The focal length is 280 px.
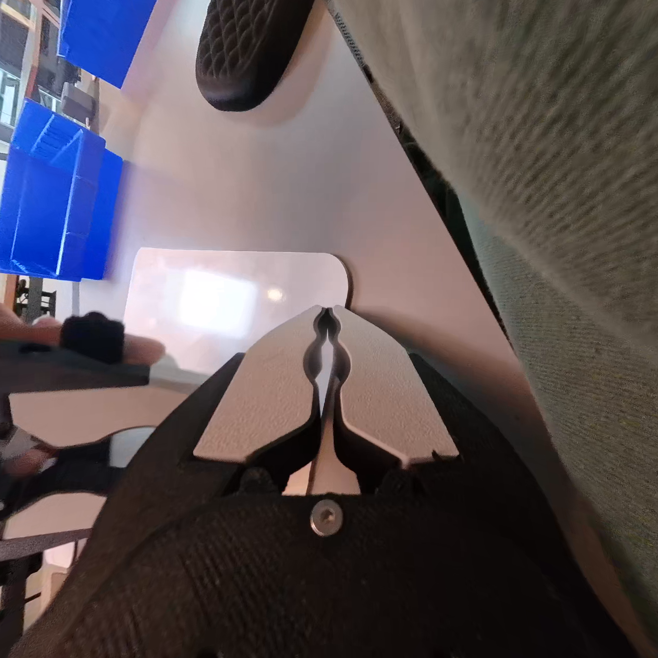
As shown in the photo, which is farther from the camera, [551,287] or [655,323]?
[551,287]

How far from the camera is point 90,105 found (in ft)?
1.98

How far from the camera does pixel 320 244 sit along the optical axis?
0.531 ft

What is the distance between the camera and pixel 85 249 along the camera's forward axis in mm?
396

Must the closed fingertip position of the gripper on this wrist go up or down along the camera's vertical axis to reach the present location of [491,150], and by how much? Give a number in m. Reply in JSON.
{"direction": "up", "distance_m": 0.025}

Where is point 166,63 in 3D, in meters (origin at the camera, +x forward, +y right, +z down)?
(0.346, -0.204, -0.333)

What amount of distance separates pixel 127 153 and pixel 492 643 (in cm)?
57.5

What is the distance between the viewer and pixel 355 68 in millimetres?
159

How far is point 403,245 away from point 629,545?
0.12 meters

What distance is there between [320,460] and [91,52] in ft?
2.25

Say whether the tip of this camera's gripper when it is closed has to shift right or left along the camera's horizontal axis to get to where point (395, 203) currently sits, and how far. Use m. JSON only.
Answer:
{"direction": "right", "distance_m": 0.033}

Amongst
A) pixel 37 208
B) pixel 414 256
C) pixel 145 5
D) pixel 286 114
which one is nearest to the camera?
pixel 414 256

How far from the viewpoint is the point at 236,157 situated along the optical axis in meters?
0.23

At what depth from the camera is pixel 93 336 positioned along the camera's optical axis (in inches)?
4.78

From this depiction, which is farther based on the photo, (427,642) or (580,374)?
(580,374)

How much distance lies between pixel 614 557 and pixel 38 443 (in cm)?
21.6

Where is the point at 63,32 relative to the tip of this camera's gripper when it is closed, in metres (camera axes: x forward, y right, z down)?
(0.269, -0.396, -0.434)

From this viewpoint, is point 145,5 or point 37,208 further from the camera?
point 37,208

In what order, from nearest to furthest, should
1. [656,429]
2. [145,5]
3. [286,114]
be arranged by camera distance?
[656,429] → [286,114] → [145,5]

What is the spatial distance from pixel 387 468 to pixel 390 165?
13.8 centimetres

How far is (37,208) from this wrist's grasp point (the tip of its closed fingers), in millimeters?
709

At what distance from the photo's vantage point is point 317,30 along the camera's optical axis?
0.18 meters

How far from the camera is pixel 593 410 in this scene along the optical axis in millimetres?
74

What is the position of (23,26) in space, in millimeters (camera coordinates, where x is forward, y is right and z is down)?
(3025, -3344, -3311)

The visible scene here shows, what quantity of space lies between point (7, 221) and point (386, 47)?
2.480 ft

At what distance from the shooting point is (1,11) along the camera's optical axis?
2969mm

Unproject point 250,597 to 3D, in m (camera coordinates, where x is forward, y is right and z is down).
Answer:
(0.041, -0.012, 0.040)
